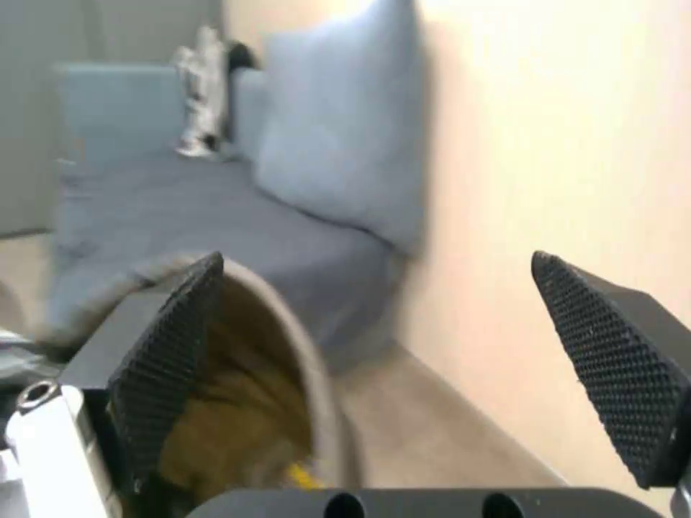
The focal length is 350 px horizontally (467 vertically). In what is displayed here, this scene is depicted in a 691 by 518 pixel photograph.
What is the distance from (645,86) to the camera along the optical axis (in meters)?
0.514

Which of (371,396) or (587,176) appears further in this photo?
(371,396)

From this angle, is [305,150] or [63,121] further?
[63,121]

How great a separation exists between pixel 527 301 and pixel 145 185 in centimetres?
114.5

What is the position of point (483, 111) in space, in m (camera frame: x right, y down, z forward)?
(0.284, -0.236, 0.733)

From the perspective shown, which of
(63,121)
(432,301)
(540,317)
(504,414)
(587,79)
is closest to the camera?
(587,79)

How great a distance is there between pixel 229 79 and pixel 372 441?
1.254 meters

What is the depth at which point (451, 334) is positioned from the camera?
3.039 feet

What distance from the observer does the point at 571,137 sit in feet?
1.992

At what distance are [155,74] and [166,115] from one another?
14.0 cm

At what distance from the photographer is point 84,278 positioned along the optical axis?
67.1cm

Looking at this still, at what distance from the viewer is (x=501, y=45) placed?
2.214 ft

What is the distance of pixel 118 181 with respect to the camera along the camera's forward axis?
1180 mm

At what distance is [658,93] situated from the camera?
1.655ft

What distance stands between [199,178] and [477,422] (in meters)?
1.057

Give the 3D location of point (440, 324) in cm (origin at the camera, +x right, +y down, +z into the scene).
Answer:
(25.2, 12.7, 94.9)

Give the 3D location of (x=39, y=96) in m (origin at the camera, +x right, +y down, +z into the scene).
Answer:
(-1.287, -0.519, 1.465)

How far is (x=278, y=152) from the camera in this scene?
3.498 ft

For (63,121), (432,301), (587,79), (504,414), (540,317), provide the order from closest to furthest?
(587,79)
(540,317)
(504,414)
(432,301)
(63,121)

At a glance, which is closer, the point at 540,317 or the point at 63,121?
the point at 540,317

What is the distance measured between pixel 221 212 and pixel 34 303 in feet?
2.367

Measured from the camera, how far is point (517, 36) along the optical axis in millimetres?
649

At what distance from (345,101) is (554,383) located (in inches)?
26.14
